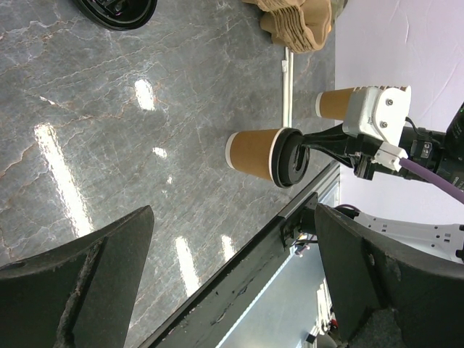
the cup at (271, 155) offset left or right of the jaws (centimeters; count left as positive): -5
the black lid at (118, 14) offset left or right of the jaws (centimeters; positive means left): +11
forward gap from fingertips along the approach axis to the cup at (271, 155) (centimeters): 19
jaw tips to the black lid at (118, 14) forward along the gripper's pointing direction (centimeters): 21
